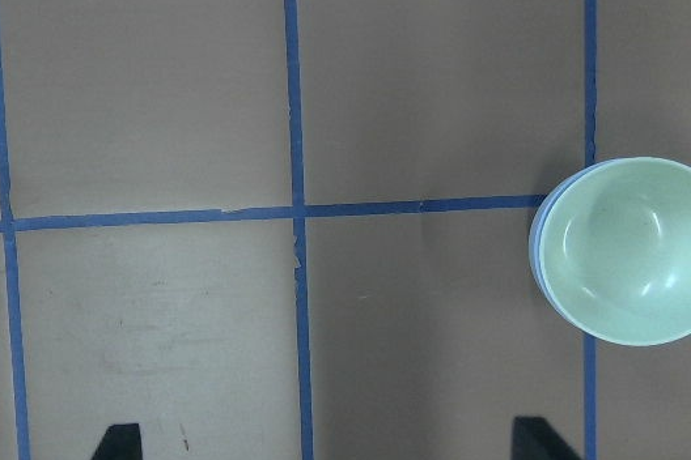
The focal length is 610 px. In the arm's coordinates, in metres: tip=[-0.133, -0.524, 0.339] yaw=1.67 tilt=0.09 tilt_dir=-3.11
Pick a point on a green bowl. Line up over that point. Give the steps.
Green bowl: pixel (610, 230)
Spot straight below the gripper: (292, 275)
Gap right in the picture ≈ 0.258 m
Gap up in the picture ≈ 0.033 m
Picture right, in the arm's axes = (cos(yaw), sin(yaw)) = (cos(1.67), sin(1.67)) = (-0.099, 0.995)
Picture up, in the arm's axes = (-sin(yaw), cos(yaw)) = (-0.995, -0.099)
Move = gap right × picture right + gap up × picture up = 0.258 × (-0.099, 0.995) + 0.033 × (-0.995, -0.099) = (-0.058, 0.253) m
Goal = tip + move = (-0.133, -0.524) + (-0.058, 0.253) = (-0.191, -0.271) m
Length of the move = √((-0.058)² + 0.253²) = 0.260 m
Lined up before the move (within 0.02 m)? 0.260 ≥ 0.02, so no
